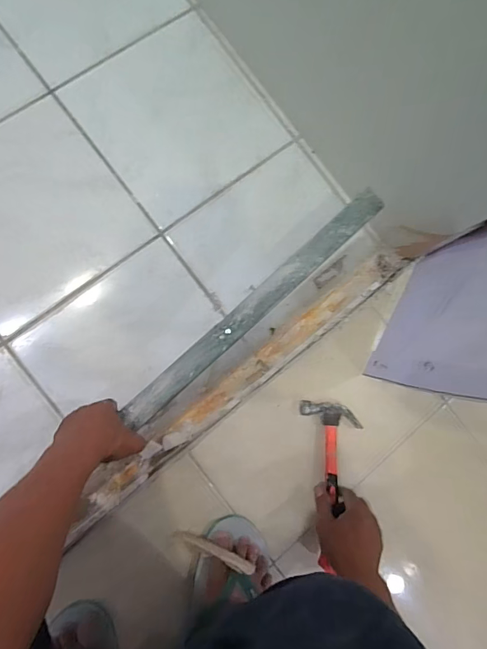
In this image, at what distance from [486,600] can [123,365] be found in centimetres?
106.9

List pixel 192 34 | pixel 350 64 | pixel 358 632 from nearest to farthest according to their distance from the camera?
pixel 358 632, pixel 350 64, pixel 192 34

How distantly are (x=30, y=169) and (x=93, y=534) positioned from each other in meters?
0.577

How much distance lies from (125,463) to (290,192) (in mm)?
535

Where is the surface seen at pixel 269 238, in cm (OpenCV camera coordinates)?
(4.6, -15.2, 70.1)

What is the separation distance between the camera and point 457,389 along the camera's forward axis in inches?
19.85

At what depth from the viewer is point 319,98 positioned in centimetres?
71.0

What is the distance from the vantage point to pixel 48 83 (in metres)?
0.674

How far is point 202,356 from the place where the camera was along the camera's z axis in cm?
55.9

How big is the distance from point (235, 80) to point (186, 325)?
0.460 m

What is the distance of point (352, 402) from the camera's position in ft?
2.205

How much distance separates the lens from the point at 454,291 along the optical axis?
591 millimetres

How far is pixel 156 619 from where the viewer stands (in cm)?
57.3

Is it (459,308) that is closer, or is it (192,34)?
(459,308)

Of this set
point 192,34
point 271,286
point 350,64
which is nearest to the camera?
point 271,286

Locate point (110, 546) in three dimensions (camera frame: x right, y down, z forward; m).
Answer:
(-0.195, 0.325, 0.584)

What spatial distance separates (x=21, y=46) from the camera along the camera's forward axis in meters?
0.669

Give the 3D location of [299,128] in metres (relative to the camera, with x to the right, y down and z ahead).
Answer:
(0.102, -0.358, 0.730)

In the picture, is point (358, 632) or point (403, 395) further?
point (403, 395)

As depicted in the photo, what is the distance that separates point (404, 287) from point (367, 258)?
0.282 feet

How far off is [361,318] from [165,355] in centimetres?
33.5

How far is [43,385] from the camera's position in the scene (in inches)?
24.31
